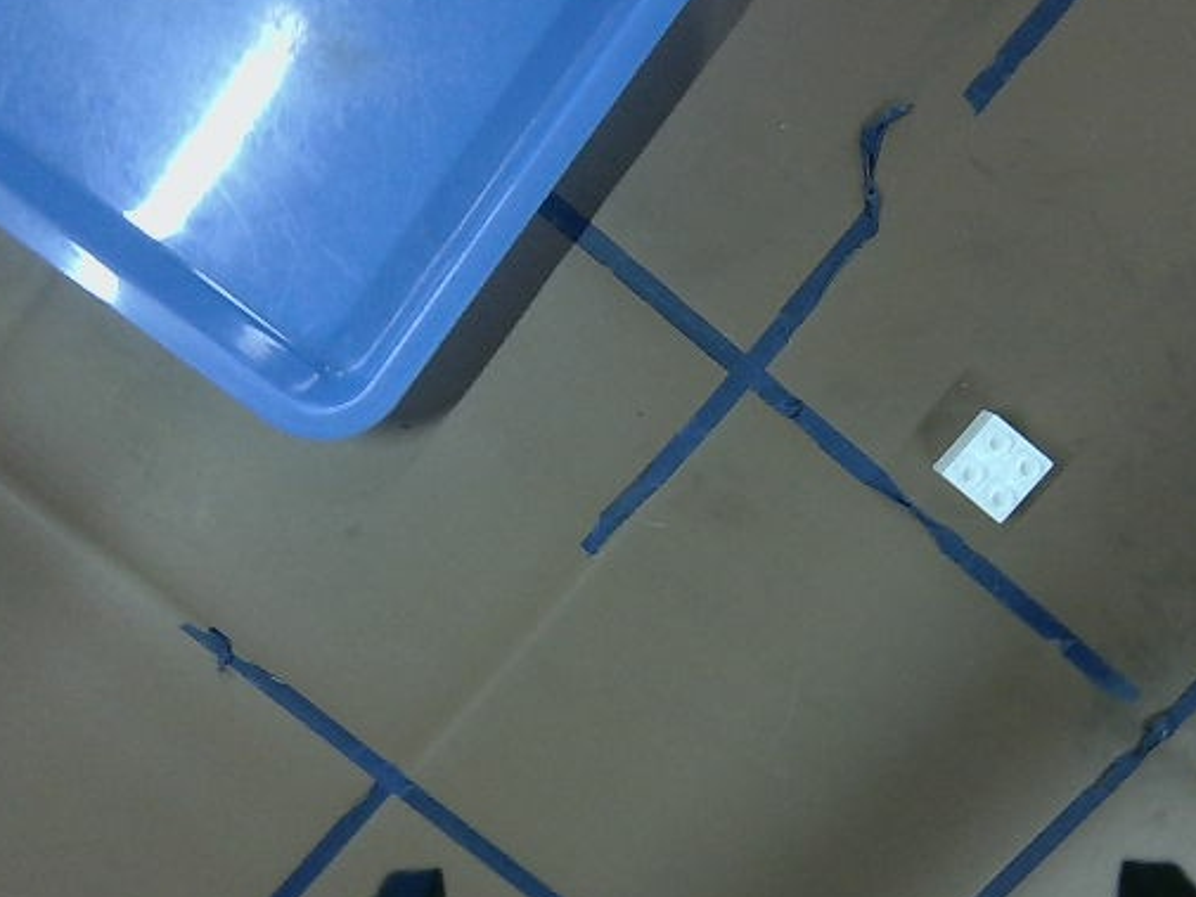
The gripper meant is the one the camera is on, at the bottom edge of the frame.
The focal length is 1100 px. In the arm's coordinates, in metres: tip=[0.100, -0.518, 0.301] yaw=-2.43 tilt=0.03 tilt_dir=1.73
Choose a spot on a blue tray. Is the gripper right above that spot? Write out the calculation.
Blue tray: pixel (280, 140)
Where the gripper would land: (736, 531)
Error right in the picture ≈ -0.179 m
Error up in the picture ≈ 0.162 m
Picture right, in the arm's axes = (cos(yaw), sin(yaw)) = (cos(-2.43), sin(-2.43)) = (-0.757, -0.653)
Picture up, in the arm's axes = (-sin(yaw), cos(yaw)) = (0.653, -0.757)
Move = error right · picture right + error up · picture up = -0.179 · (-0.757, -0.653) + 0.162 · (0.653, -0.757) = (0.241, -0.006) m
Target = tip + move = (0.100, -0.518) + (0.241, -0.006) = (0.341, -0.524) m
Distance to move = √(0.241² + (-0.006)²) = 0.241 m
Lined up (within 0.02 m)? 0.241 ≥ 0.02, so no
